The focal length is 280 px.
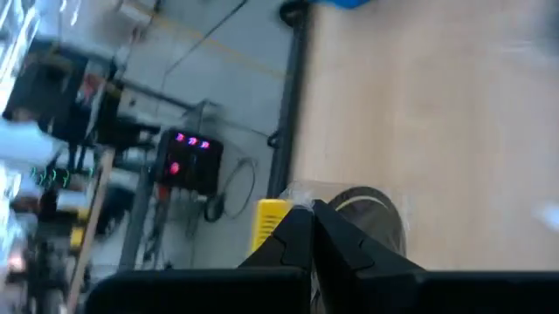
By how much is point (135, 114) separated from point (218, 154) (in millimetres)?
1050

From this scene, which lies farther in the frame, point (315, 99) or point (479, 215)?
point (315, 99)

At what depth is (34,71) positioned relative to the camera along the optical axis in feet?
7.724

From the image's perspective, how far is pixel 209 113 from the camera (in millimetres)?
2851

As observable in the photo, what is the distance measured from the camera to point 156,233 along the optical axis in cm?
260.0

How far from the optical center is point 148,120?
286.6 cm

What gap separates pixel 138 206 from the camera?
2603mm

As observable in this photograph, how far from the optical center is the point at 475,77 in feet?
0.869

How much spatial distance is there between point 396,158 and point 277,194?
0.190m

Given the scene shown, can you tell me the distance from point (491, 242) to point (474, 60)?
0.168 meters

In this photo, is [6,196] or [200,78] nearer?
[6,196]

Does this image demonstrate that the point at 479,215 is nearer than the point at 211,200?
Yes

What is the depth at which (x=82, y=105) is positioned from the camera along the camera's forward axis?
2504mm

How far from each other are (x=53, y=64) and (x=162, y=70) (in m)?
0.933

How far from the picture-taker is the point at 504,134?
0.237 m

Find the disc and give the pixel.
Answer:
[371, 217]

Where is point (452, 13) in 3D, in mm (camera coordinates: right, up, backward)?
(181, 156, -296)

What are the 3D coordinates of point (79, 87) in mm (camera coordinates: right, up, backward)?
(-1825, 655, -2519)
